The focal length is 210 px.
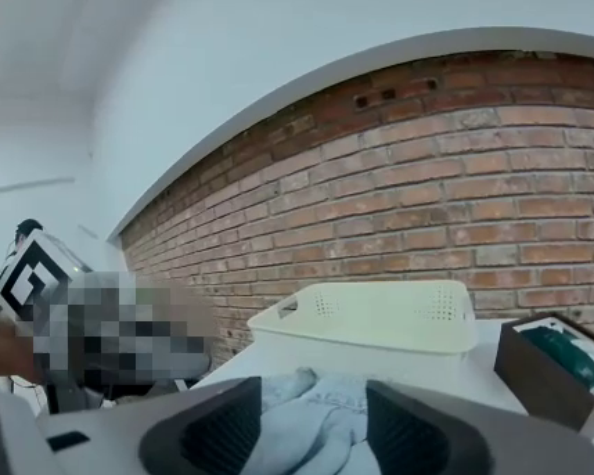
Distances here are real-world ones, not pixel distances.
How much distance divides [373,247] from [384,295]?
180 millimetres

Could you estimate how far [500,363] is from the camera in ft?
0.690

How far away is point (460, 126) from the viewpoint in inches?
16.44

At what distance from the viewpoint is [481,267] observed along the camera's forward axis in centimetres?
41.1

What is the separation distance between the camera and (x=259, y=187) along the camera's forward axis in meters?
0.761

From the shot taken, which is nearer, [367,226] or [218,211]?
[367,226]

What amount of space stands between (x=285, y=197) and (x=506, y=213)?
62.8 centimetres

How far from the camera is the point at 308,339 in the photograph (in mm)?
287

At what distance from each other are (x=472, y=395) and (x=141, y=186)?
4.680 ft

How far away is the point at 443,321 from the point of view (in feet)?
1.116

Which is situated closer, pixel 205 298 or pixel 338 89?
pixel 338 89

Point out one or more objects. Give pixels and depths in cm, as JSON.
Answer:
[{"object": "basket", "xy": [373, 315], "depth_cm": 43.6}]

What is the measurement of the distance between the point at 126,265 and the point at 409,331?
2363 mm

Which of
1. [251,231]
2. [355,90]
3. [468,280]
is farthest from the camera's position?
[251,231]

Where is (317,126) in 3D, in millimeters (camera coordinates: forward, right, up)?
(619, 57, 337)

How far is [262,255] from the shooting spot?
789 mm

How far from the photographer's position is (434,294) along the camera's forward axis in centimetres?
35.4

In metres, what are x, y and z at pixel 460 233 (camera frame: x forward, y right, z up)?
(0.439, 0.402, 0.027)
